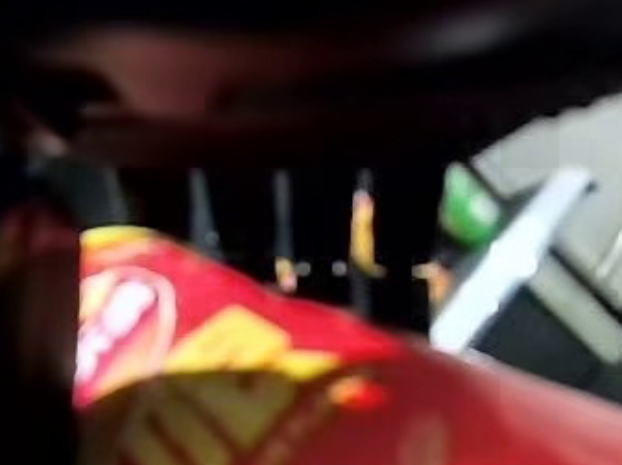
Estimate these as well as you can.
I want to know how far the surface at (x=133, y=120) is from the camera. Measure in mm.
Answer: approx. 64 mm
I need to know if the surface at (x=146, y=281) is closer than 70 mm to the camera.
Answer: no
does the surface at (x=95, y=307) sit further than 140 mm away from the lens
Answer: no
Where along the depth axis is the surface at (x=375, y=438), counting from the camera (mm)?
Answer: approx. 61 mm
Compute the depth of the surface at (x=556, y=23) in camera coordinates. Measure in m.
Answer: approx. 0.055 m
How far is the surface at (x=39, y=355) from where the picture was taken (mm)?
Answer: approx. 64 mm
